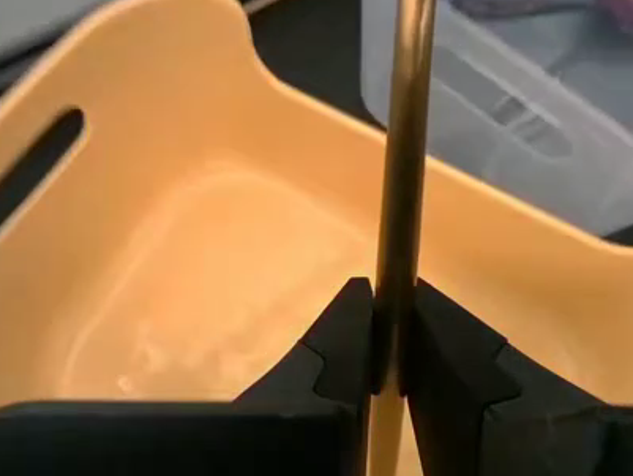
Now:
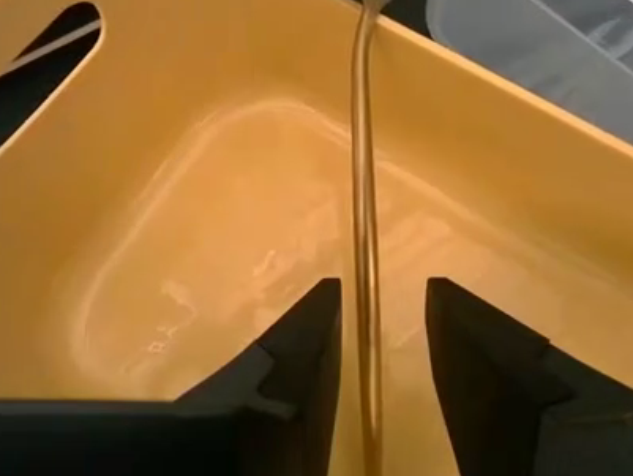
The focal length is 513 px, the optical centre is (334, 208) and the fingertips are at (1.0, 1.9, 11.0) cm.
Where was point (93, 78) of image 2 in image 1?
[81, 166]
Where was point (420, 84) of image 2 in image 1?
[356, 156]
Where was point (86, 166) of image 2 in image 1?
[70, 238]
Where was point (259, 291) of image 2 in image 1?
[224, 339]
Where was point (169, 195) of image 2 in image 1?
[145, 257]
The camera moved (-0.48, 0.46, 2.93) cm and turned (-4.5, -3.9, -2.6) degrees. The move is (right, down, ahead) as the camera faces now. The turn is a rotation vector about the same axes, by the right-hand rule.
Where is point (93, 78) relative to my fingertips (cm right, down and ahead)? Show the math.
Match in image 1: (81, 166)
Lens distortion: small
With the camera's turn undone = (81, 166) rotated by (4.5, 3.9, 2.6) degrees = (124, 117)
Disparity in y = 117 - 78 = 39 px
Pixels from centre = 117 - 208 = -91 px
Depth = (focal length × move down - pixels from centre × move ahead) / disparity = (513 × 0.46 - (-91) × 2.93) / 39 = (235.98 - (-266.63)) / 39 = 502.61 / 39 = 12.9 cm
Right of the camera = (x - centre x) × depth / focal length = (93 - 334) × 12.9 / 513 = -6.1 cm
Down from the camera = (y - centre y) × depth / focal length = (78 - 208) × 12.9 / 513 = -3.3 cm
From the fingertips = (right, down, depth) - fingertips = (-6.1, -3.3, 12.9) - (1.0, 1.9, 11.0) = (-7.1, -5.2, 1.9) cm
Is that point where the fingertips would close? no
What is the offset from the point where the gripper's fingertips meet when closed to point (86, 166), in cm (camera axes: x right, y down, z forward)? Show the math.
Match in image 1: (70, 238)
Lens distortion: small
With the camera's turn undone = (70, 238) rotated by (4.5, 3.9, 2.6) degrees = (113, 187)
Disparity in x = 113 - 86 = 27 px
Pixels from centre = 113 - 334 = -221 px
Depth = (focal length × move right - pixels from centre × move ahead) / disparity = (513 × (-0.48) - (-221) × 2.93) / 27 = (-246.24 - (-647.53)) / 27 = 401.29 / 27 = 14.9 cm
Right of the camera = (x - centre x) × depth / focal length = (86 - 334) × 14.9 / 513 = -7.2 cm
Down from the camera = (y - centre y) × depth / focal length = (166 - 208) × 14.9 / 513 = -1.2 cm
From the fingertips = (right, down, depth) - fingertips = (-7.2, -1.2, 14.9) - (1.0, 1.9, 11.0) = (-8.2, -3.1, 3.9) cm
Is that point where the fingertips would close? no
